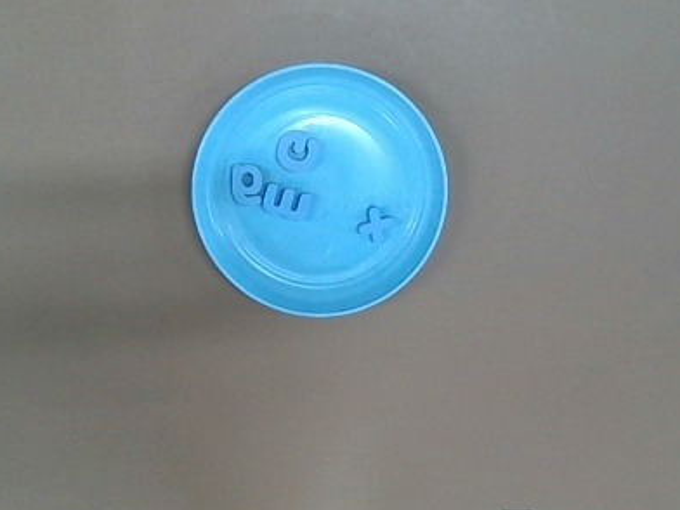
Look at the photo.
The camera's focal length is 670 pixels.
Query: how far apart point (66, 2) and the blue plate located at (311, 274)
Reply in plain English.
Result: Straight-line distance, point (66, 2) to the blue plate located at (311, 274): 0.273 meters.
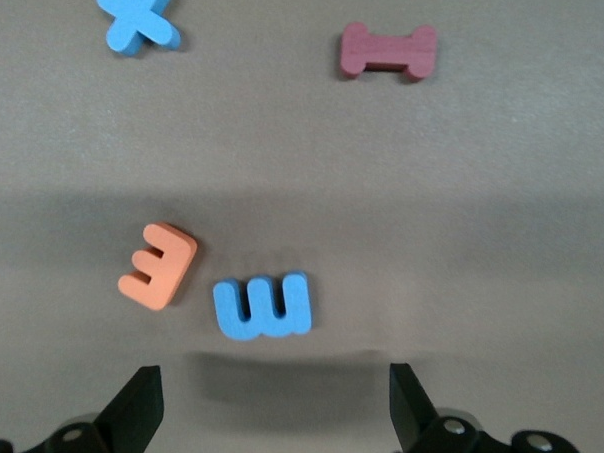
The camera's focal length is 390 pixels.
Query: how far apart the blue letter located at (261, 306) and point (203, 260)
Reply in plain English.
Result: Straight-line distance, the blue letter located at (261, 306) to point (203, 260): 0.031 meters.
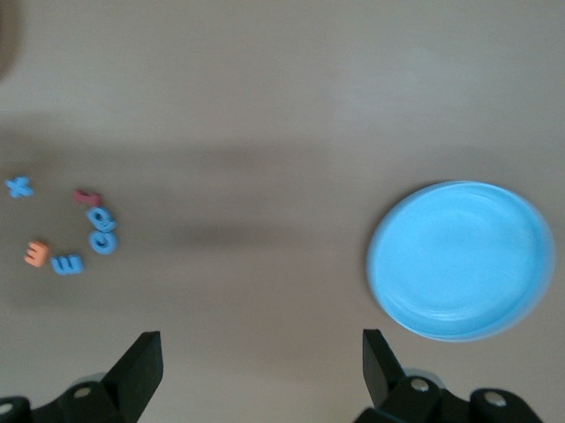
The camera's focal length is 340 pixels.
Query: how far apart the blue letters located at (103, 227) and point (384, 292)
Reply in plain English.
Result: Straight-line distance, the blue letters located at (103, 227) to point (384, 292): 0.360 meters.
